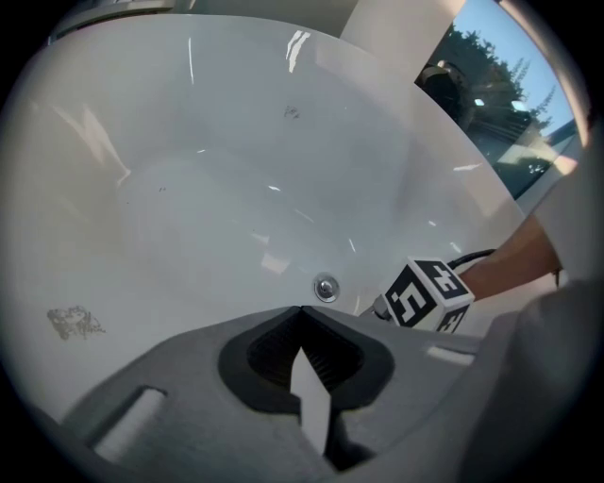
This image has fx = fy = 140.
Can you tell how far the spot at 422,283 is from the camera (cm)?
10.7

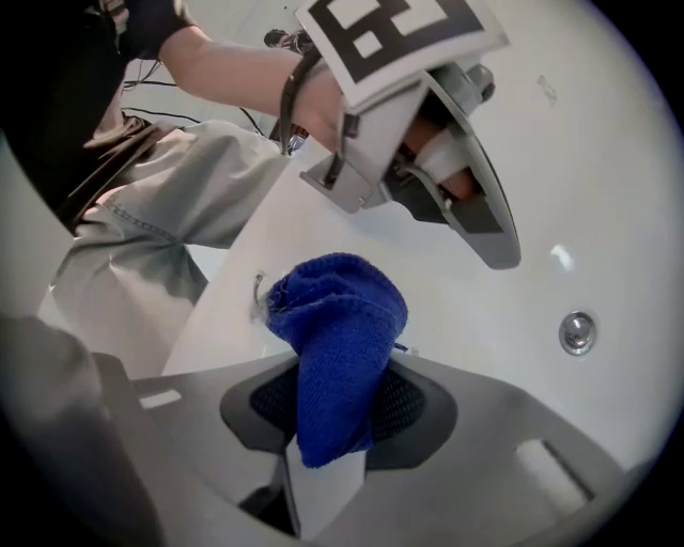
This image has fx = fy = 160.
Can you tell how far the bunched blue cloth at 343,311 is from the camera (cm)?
7.4

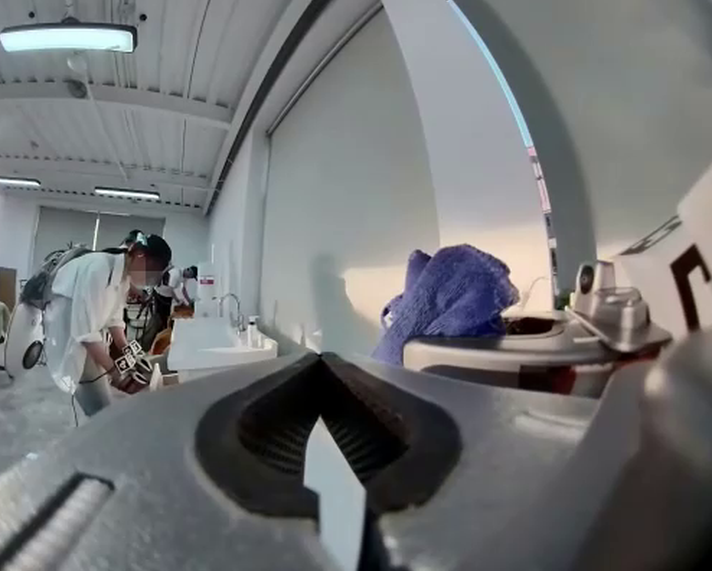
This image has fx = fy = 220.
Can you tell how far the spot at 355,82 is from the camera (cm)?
102.5

